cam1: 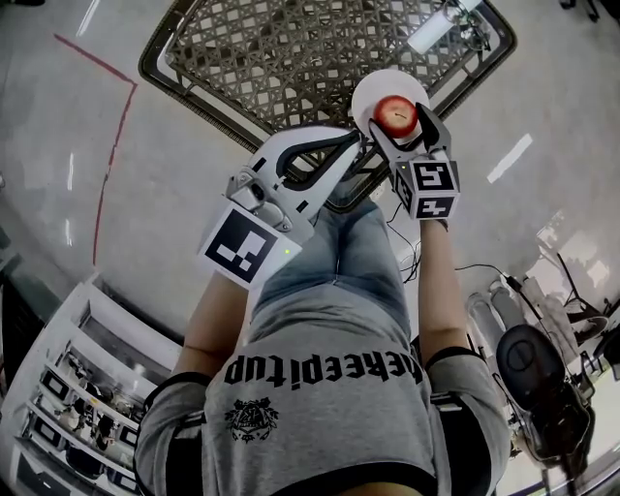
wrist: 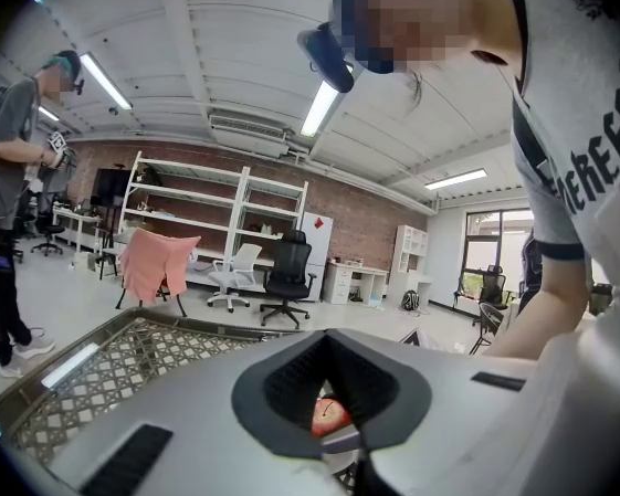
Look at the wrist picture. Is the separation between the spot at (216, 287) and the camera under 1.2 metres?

no

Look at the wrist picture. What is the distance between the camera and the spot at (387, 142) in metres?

2.29 metres

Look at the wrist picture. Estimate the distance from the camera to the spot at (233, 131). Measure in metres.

2.26 metres

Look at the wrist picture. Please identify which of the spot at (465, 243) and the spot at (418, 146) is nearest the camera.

the spot at (418, 146)

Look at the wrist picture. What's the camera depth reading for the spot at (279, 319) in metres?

1.81 metres

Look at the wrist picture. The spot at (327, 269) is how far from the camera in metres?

3.09 metres

